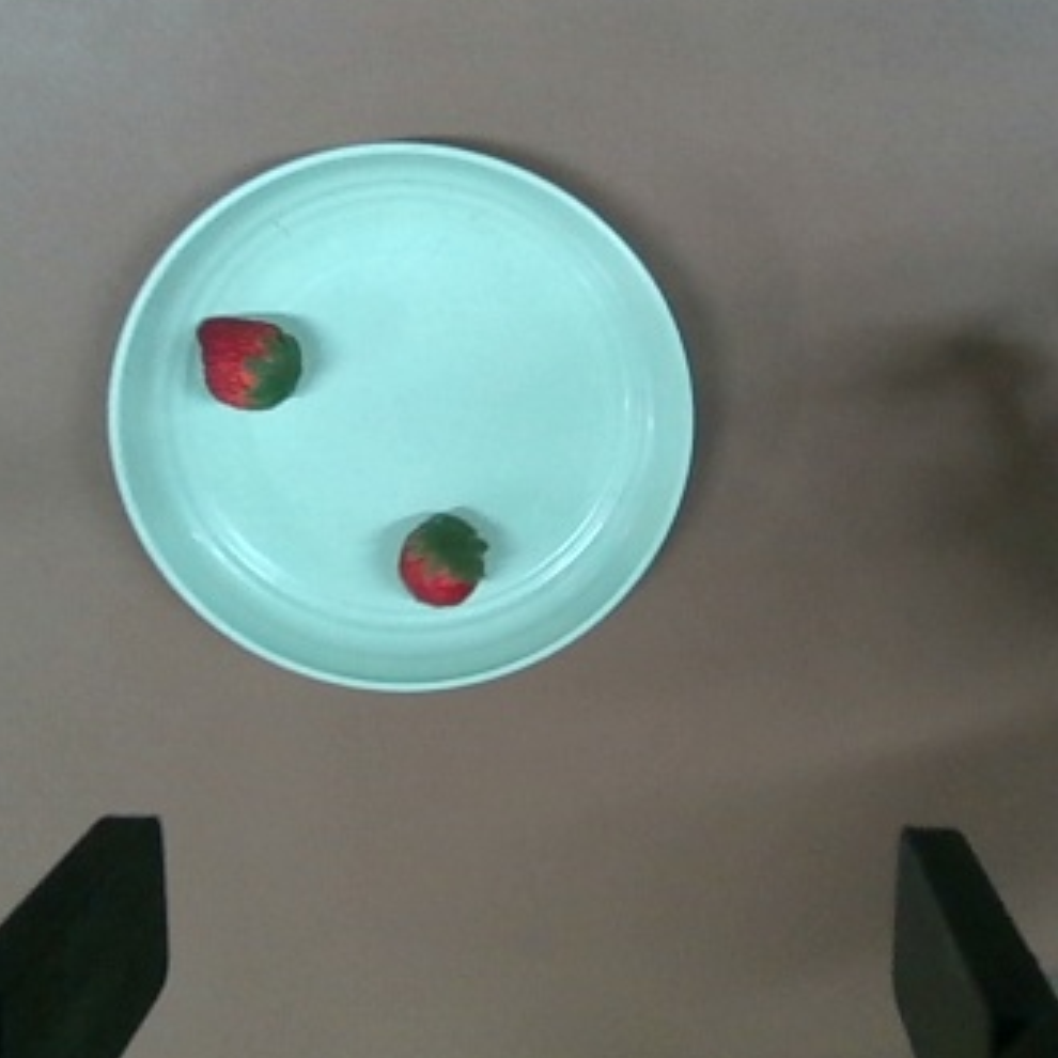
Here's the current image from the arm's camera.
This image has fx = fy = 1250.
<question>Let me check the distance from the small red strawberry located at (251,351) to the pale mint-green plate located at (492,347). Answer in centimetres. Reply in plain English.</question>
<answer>That's roughly 8.5 centimeters.</answer>
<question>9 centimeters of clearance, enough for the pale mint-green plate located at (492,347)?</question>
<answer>nope</answer>
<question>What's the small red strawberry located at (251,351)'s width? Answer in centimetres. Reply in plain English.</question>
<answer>It measures about 3.1 centimeters.</answer>
